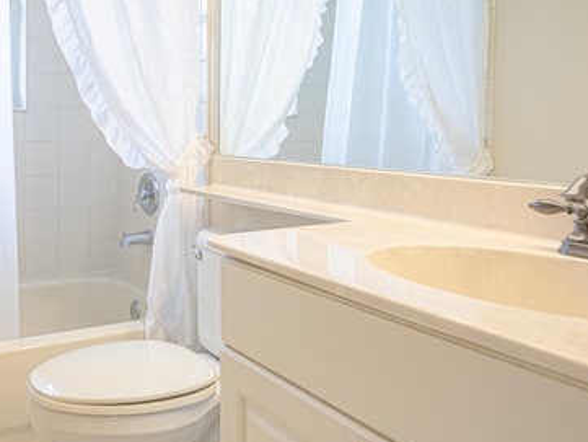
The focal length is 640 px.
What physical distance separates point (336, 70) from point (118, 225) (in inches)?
60.4

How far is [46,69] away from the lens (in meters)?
2.64

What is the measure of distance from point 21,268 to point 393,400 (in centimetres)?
230

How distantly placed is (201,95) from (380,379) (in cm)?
155

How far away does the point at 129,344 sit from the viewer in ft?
5.56

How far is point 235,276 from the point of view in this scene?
1035 mm

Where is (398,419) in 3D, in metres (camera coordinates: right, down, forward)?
(0.12, 0.23, 0.76)

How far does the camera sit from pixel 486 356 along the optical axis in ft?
2.15

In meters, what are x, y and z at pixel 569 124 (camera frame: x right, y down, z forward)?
(0.47, -0.17, 1.16)

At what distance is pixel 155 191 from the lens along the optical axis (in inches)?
96.5

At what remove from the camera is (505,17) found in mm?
1262

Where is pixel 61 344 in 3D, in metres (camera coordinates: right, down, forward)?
(-0.73, 0.39, 1.96)

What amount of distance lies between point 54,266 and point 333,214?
1749 mm

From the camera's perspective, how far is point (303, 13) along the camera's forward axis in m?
1.83

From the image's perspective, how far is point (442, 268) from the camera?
1066 mm

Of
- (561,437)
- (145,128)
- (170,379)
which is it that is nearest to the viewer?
(561,437)

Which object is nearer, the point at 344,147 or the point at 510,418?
the point at 510,418

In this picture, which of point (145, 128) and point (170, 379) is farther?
point (145, 128)

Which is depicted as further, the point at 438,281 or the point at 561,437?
the point at 438,281

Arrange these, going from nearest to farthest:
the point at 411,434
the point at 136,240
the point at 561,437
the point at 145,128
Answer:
the point at 561,437
the point at 411,434
the point at 145,128
the point at 136,240

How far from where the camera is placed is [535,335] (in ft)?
2.06

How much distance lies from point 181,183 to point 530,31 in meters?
1.17

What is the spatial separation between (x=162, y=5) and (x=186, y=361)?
1098mm
